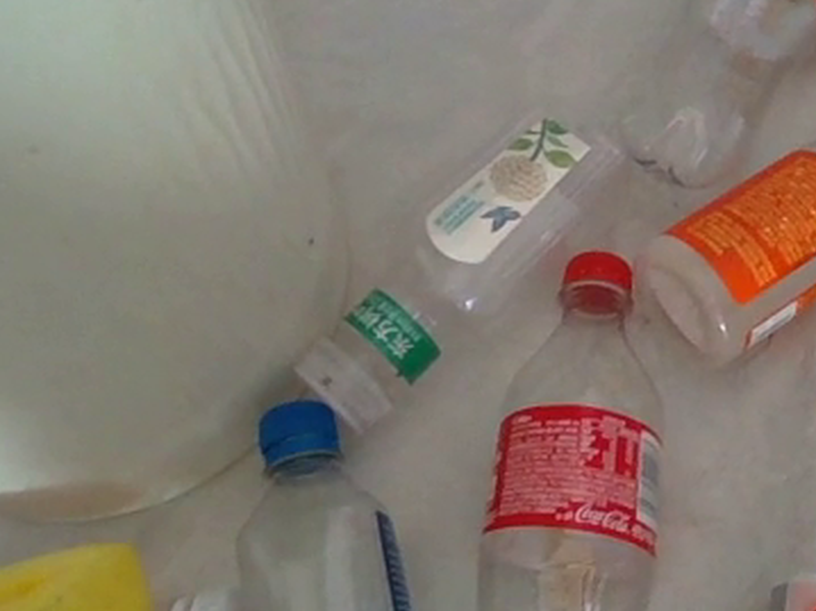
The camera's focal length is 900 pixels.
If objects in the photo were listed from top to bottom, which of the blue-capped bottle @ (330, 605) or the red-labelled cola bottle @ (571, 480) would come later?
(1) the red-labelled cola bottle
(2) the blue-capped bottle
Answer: 2
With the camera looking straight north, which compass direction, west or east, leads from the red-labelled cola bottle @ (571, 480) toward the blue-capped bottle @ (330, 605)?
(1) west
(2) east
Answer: 1
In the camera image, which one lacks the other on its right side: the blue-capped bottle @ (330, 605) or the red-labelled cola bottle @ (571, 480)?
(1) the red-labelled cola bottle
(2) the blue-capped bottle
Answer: 1
